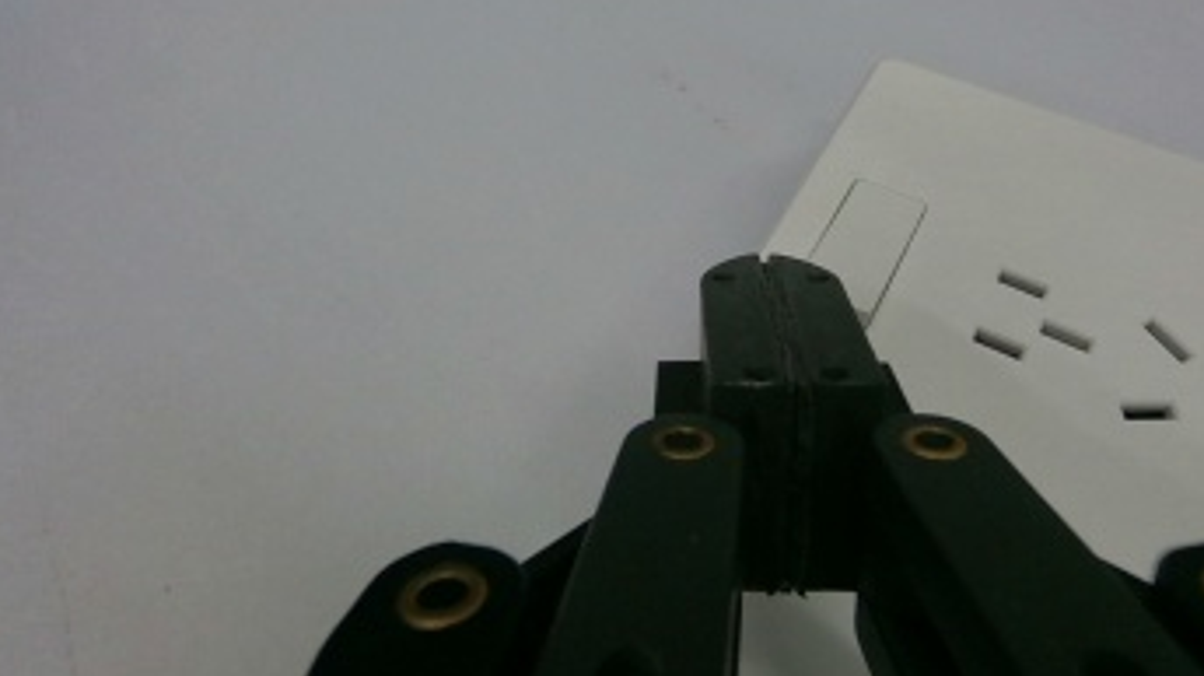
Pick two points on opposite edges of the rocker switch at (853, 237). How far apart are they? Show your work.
Actual size ≈ 1.4 cm
Edges: (830, 222), (897, 266)
Size in the image = √((897 − 830)² + (266 − 222)²) = 80 px
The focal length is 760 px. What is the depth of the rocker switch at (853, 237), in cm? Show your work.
Depth = focal length × actual size ÷ size in the image = 760 × 1.4 ÷ 80 = 13.3 cm
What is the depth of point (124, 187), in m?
0.179
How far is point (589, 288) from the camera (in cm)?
15.8
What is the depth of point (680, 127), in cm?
18.2
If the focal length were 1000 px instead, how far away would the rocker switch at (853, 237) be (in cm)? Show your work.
Depth = focal length × actual size ÷ size in the image = 1000 × 1.4 ÷ 80 = 17.5 cm
